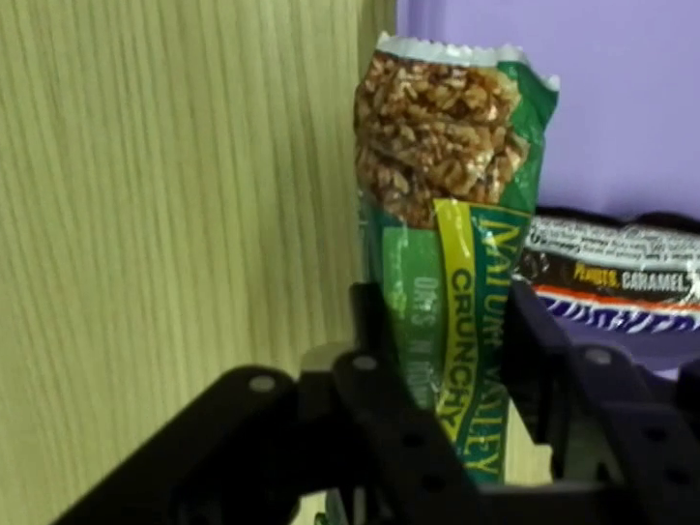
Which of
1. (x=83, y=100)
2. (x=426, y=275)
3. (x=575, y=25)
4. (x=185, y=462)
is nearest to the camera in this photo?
(x=185, y=462)

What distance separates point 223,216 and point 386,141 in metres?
0.100

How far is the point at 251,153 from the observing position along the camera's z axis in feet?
0.775

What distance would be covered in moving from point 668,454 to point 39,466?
0.215 metres

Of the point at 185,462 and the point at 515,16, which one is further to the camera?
the point at 515,16

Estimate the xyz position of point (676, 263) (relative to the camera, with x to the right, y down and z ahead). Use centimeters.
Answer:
(10.8, 0.0, 24.2)

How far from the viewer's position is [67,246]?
231mm

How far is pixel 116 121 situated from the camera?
0.227 metres

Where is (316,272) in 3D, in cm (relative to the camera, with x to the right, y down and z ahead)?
(-1.2, 0.3, 24.8)

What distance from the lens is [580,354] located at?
0.437ft

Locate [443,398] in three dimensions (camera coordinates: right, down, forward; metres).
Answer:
(0.020, 0.030, 0.155)

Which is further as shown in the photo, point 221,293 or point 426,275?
point 221,293

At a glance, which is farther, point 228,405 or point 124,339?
point 124,339

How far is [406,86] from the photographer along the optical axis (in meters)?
0.151

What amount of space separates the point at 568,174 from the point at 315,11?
10.5cm

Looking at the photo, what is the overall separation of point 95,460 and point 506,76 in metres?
0.190

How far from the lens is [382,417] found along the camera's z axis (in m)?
0.106

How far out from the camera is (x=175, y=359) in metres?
0.245

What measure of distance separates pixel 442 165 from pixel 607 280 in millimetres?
114

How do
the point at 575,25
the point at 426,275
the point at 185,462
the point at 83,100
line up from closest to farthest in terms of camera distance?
1. the point at 185,462
2. the point at 426,275
3. the point at 83,100
4. the point at 575,25

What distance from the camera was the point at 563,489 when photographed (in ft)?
0.330

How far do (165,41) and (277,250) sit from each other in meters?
0.078

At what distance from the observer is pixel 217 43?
22.8 centimetres
